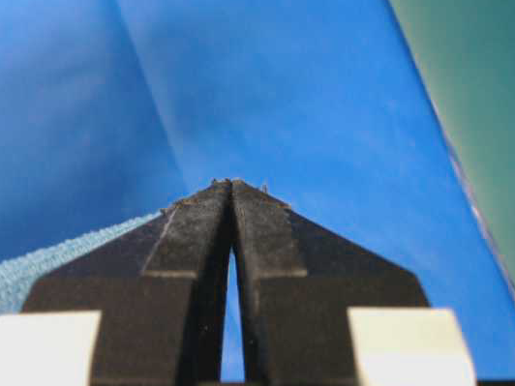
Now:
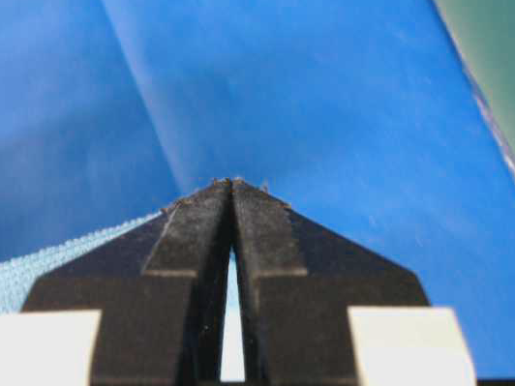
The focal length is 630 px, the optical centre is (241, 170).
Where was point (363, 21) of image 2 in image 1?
[358, 87]
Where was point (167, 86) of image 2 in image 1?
[193, 137]
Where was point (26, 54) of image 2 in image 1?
[73, 104]
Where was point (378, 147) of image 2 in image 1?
[368, 195]
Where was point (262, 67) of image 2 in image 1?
[274, 123]
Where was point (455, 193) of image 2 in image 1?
[430, 236]
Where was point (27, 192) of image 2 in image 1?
[73, 223]
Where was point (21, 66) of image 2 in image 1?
[69, 114]
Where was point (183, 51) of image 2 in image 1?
[207, 107]
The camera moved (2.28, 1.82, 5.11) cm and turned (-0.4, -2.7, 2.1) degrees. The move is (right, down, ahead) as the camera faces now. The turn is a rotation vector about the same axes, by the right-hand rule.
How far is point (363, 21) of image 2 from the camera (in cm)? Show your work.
Same point in image 1: (358, 87)
Lens distortion: small
With the camera's turn undone = (358, 87) rotated by (0.4, 2.7, -2.1) degrees = (386, 77)
Shift in y = 77 - 21 = 56 px
Pixels from centre = 77 - 170 = -93 px
Depth = (focal length * move down - pixels from centre * move ahead) / shift = (630 * 1.82 - (-93) * 5.11) / 56 = (1146.6 - (-475.23)) / 56 = 1621.83 / 56 = 29.0 cm
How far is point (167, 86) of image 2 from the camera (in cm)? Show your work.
Same point in image 1: (193, 137)
Lens distortion: small
With the camera's turn undone = (193, 137) rotated by (0.4, 2.7, -2.1) degrees = (222, 134)
Shift in x = 222 - 167 = 55 px
Pixels from centre = 222 - 241 = -19 px
Depth = (focal length * move right - pixels from centre * move ahead) / shift = (630 * 2.28 - (-19) * 5.11) / 55 = (1436.4 - (-97.09)) / 55 = 1533.49 / 55 = 27.9 cm
